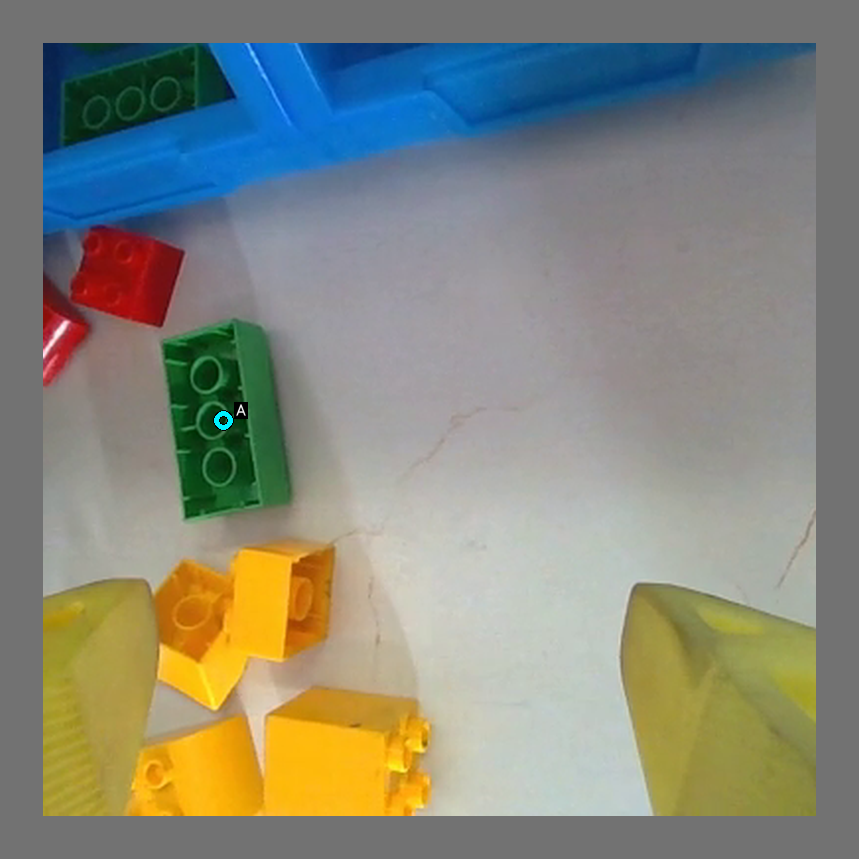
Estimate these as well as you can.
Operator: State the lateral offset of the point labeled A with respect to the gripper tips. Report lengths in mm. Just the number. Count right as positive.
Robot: -58
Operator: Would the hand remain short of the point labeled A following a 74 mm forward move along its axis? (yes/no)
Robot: Yes.
